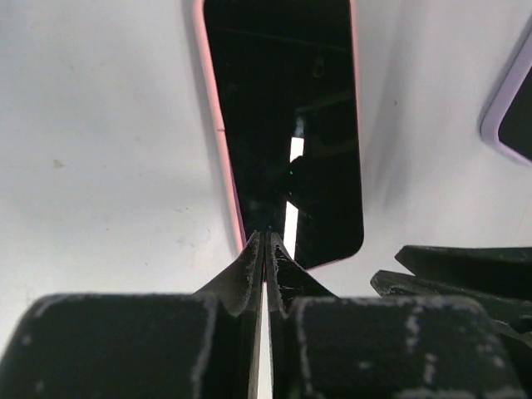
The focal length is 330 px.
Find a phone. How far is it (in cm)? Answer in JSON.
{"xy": [279, 62], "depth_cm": 15.3}
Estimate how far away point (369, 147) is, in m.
0.196
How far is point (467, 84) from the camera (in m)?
0.205
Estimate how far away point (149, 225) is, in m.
0.165
